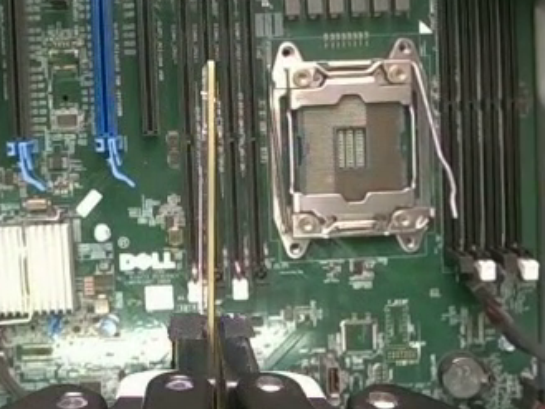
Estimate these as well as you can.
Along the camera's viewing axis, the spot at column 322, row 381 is 13 inches out.
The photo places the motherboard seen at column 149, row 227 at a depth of 12 inches.
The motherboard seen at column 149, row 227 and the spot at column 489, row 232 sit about 6 inches from each other.
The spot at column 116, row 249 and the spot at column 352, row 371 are 5 inches apart.
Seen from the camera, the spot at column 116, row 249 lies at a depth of 12 inches.
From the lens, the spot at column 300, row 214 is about 13 inches away.
